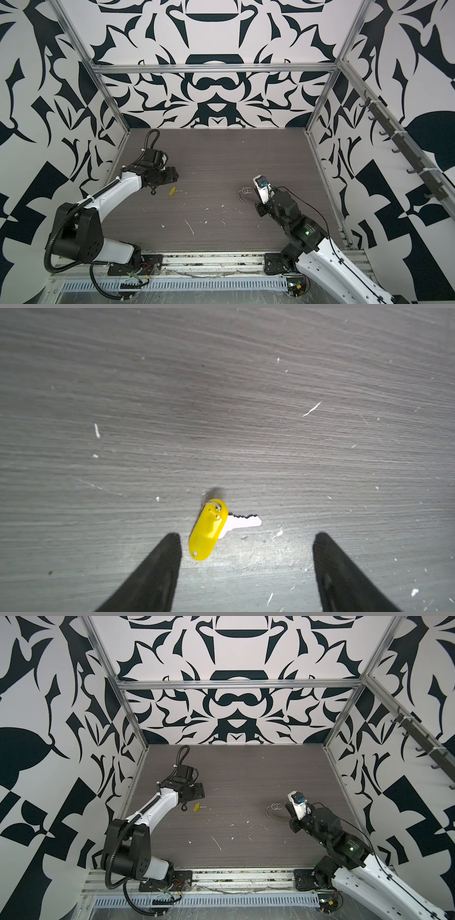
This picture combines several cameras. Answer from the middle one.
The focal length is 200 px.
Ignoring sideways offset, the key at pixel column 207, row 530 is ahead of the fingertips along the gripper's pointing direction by 2.0 inches.
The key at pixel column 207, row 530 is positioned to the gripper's left.
